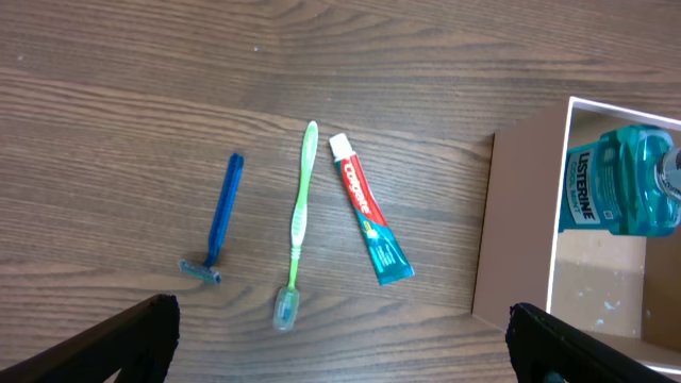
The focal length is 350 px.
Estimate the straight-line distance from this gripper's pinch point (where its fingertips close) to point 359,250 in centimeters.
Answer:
23.3

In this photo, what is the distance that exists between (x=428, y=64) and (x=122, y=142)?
0.302 m

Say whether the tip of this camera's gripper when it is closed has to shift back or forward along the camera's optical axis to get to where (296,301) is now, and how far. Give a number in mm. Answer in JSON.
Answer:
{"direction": "forward", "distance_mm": 210}

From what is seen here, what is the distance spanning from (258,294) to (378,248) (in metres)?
0.116

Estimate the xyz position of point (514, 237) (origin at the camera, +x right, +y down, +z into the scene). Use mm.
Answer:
(144, 38, 287)

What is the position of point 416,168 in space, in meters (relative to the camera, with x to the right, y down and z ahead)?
(0.074, -0.024, 0.341)

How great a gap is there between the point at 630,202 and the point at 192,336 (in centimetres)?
35.2

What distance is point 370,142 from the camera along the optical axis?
0.338 metres

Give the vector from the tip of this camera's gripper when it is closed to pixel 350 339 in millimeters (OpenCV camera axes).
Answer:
(9, 102, 222)

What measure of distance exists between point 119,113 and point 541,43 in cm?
43.2

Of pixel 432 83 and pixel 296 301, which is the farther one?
pixel 432 83

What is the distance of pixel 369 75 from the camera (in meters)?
0.345

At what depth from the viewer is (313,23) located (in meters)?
0.343

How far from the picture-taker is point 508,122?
357 millimetres

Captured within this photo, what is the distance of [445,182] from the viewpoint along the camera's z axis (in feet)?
1.125

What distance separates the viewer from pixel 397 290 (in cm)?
32.7

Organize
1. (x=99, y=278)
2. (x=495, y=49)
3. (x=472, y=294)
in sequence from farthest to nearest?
(x=495, y=49)
(x=472, y=294)
(x=99, y=278)

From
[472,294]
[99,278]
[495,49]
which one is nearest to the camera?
[99,278]

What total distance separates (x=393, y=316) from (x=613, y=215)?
0.633 feet

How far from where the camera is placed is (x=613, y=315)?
0.347 meters

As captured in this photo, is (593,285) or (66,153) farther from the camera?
(593,285)

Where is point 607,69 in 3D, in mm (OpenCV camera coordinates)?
(293, -135, 377)

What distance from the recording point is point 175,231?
308 millimetres

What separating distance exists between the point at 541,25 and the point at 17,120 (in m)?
0.522

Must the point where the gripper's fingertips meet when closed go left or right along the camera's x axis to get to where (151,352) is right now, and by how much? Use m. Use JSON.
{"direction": "left", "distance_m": 0.045}

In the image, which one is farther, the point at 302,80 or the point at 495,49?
the point at 495,49

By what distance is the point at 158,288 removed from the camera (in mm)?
302
